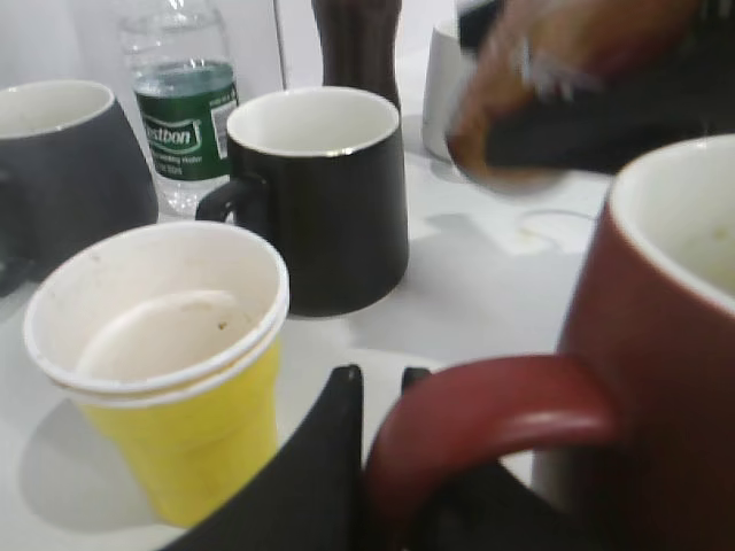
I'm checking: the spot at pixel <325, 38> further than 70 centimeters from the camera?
No.

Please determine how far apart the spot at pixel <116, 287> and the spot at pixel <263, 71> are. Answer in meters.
Roughly 0.342 meters.

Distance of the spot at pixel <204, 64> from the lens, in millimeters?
Roughly 308 millimeters.

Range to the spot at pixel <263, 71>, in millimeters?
Roughly 480 millimeters.

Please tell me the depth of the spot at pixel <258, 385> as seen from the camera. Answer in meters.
Roughly 0.160 meters.

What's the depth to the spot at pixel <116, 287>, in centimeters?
Roughly 18.2 centimeters.

